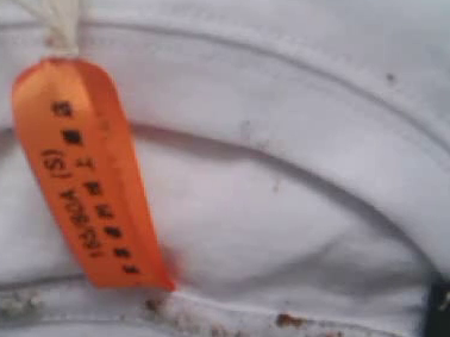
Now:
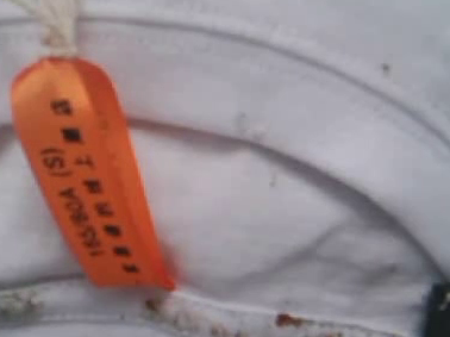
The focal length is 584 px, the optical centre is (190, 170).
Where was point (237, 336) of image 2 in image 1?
[237, 336]
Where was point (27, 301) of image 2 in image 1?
[28, 302]
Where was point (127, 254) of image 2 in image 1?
[128, 255]
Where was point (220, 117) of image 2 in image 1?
[224, 122]
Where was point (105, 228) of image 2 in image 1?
[105, 229]
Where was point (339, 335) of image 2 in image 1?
[339, 334]
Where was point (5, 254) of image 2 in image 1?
[7, 256]
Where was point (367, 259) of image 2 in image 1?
[366, 263]
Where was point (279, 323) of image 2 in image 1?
[279, 323]
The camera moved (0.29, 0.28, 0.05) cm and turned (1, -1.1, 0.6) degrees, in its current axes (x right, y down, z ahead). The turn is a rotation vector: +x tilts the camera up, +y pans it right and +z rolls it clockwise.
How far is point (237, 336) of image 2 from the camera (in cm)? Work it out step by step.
Match in image 1: (237, 336)
Lens distortion: small
Without the rotation = (237, 336) rotated by (-1, 1.1, -0.6) degrees = (250, 347)
Disparity in x = 250 - 237 = 13 px
Pixels from centre = 250 - 190 = 60 px
Depth = (focal length · move right - pixels from centre · move ahead) / disparity = (584 · 0.29 - 60 · 0.05) / 13 = (169.36 - 3) / 13 = 166.36 / 13 = 12.8 cm
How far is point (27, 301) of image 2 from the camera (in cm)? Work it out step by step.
Match in image 1: (28, 302)
Lens distortion: small
Without the rotation = (28, 302) rotated by (-1, 1.1, -0.6) degrees = (41, 314)
Disparity in x = 41 - 27 = 14 px
Pixels from centre = 41 - 190 = -149 px
Depth = (focal length · move right - pixels from centre · move ahead) / disparity = (584 · 0.29 - (-149) · 0.05) / 14 = (169.36 - (-7.45)) / 14 = 176.81 / 14 = 12.6 cm
